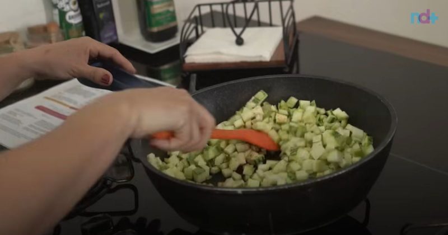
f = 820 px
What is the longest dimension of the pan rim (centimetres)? About 24.0 cm, I think.
